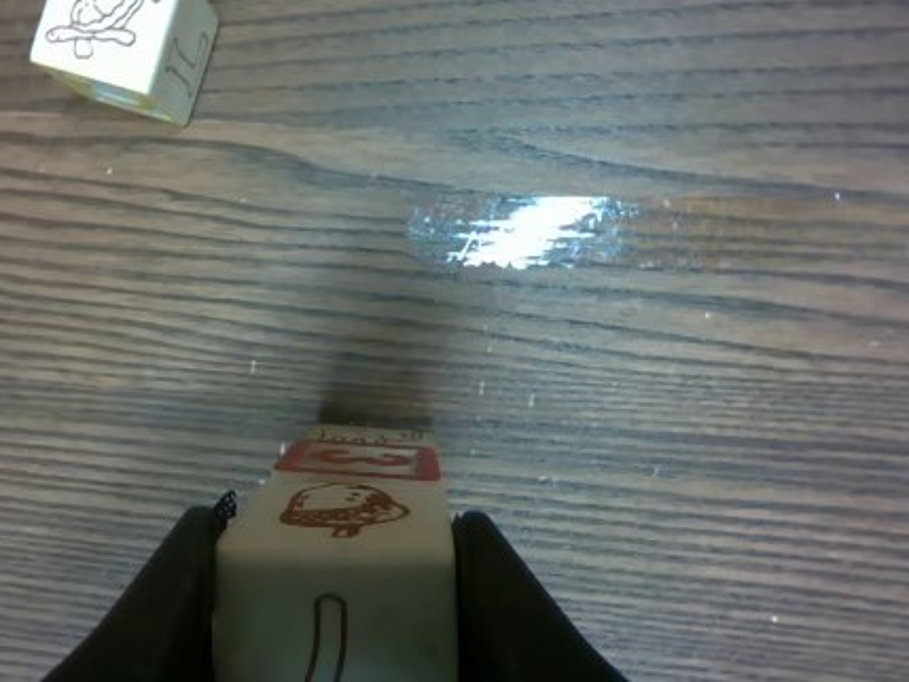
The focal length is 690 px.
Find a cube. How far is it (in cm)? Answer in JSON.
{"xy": [128, 24], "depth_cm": 15.5}
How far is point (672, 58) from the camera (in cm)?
17.5
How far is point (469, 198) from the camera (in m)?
0.178
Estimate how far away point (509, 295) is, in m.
0.177
